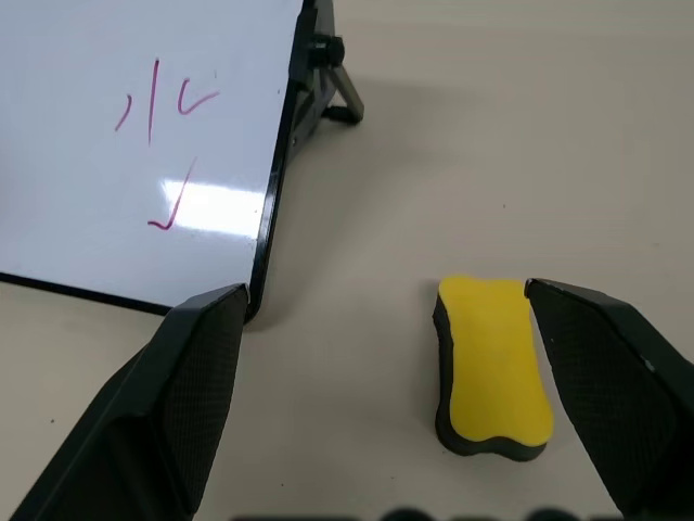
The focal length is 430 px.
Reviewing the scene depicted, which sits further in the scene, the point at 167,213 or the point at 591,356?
the point at 167,213

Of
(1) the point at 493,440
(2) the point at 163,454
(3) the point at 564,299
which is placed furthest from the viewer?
(1) the point at 493,440

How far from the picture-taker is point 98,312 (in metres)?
0.176

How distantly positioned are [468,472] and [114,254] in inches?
6.33

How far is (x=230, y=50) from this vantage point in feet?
0.592

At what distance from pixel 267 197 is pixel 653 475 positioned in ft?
0.468

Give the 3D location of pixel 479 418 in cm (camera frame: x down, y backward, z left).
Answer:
(5.2, -13.9, -4.5)

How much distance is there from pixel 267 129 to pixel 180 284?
2.82 inches

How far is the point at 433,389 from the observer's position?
0.528ft

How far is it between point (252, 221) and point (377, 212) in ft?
0.194

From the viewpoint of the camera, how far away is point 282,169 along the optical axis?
0.171 metres

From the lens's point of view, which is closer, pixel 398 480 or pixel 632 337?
pixel 632 337

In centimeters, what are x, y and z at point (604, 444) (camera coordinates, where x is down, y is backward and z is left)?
(3.2, -7.3, -4.6)

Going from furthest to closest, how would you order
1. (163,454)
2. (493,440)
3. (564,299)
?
(493,440) → (564,299) → (163,454)

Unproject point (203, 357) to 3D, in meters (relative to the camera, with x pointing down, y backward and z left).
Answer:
(0.017, -0.074, 0.024)

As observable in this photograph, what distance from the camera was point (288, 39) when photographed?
6.87 inches

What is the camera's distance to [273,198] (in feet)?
0.554

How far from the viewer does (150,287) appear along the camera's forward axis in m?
0.173

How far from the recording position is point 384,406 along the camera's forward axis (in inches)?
6.13

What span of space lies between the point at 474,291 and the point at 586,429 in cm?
8.7

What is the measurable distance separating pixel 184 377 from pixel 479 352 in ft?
0.369

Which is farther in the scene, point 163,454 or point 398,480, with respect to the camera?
point 398,480

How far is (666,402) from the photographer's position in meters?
0.060
